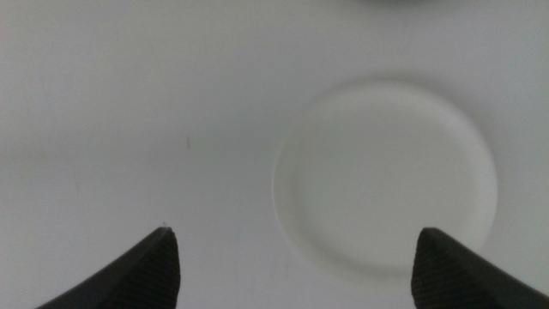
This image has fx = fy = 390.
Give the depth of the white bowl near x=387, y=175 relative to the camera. It's about 33.8 cm away.
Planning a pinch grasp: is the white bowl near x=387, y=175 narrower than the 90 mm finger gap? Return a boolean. false
